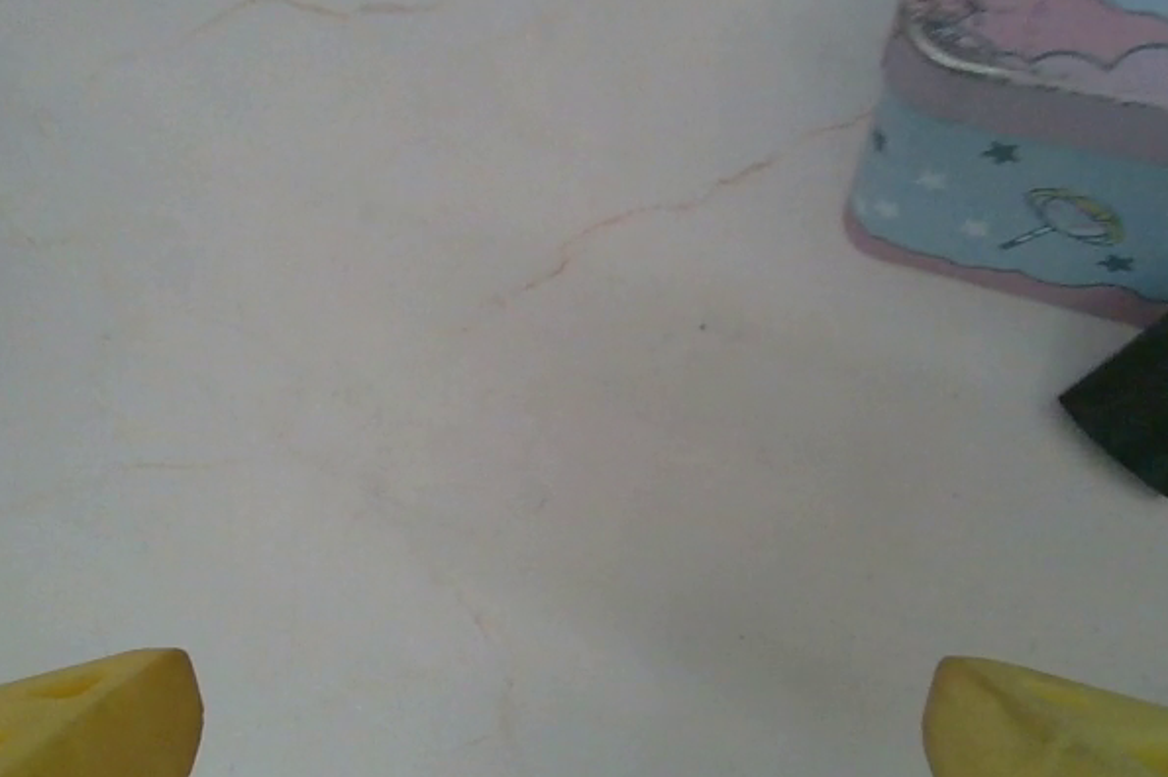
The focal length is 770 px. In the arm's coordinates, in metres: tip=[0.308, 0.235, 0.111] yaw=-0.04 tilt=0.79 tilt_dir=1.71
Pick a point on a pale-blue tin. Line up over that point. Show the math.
Pale-blue tin: at (1029, 161)
Spot straight below the gripper: (631, 677)
Gap right in the picture ≈ 0.084 m
Gap up in the picture ≈ 0.096 m
Picture right, in the arm's axes = (cos(yaw), sin(yaw)) = (cos(-0.04), sin(-0.04)) = (0.999, -0.040)
Picture up, in the arm's axes = (-sin(yaw), cos(yaw)) = (0.040, 0.999)
Move = gap right · picture right + gap up · picture up = 0.084 · (0.999, -0.040) + 0.096 · (0.040, 0.999) = (0.088, 0.093) m
New position = tip + move = (0.308, 0.235) + (0.088, 0.093) = (0.396, 0.328) m
Length of the move = √(0.088² + 0.093²) = 0.128 m
Lined up to begin with (within 0.02 m)? 0.128 ≥ 0.02, so no
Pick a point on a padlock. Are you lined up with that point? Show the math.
Padlock: at (1137, 407)
Spot straight below the gripper: (631, 677)
Gap right in the picture ≈ 0.111 m
Gap up in the picture ≈ 0.056 m
Picture right, in the arm's axes = (cos(yaw), sin(yaw)) = (cos(-0.04), sin(-0.04)) = (0.999, -0.040)
Picture up, in the arm's axes = (-sin(yaw), cos(yaw)) = (0.040, 0.999)
Move = gap right · picture right + gap up · picture up = 0.111 · (0.999, -0.040) + 0.056 · (0.040, 0.999) = (0.113, 0.052) m
New position = tip + move = (0.308, 0.235) + (0.113, 0.052) = (0.421, 0.287) m
Length of the move = √(0.113² + 0.052²) = 0.124 m
Lined up (within 0.02 m)? 0.124 ≥ 0.02, so no
